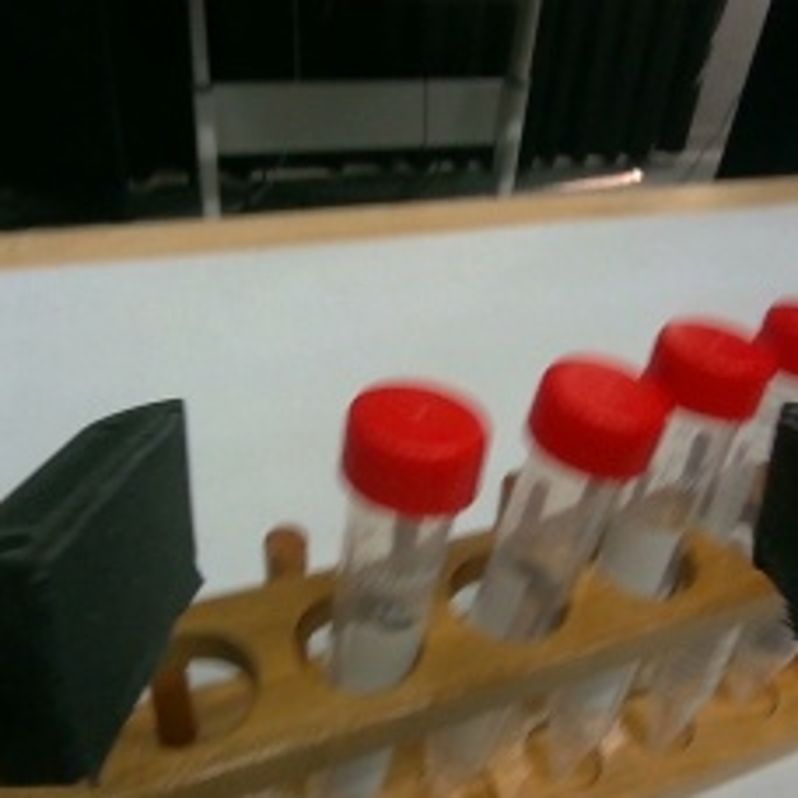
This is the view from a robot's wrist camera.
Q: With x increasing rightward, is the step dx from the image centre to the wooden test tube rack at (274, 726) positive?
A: no
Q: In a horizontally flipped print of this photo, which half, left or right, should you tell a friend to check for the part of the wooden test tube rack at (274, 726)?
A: right
